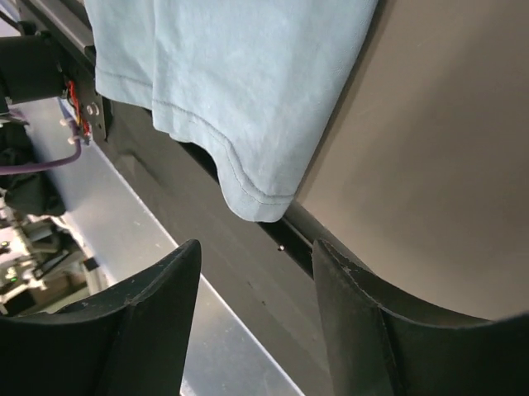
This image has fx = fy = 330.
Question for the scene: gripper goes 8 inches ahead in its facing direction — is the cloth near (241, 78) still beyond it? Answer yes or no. No
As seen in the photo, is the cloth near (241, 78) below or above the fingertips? Above
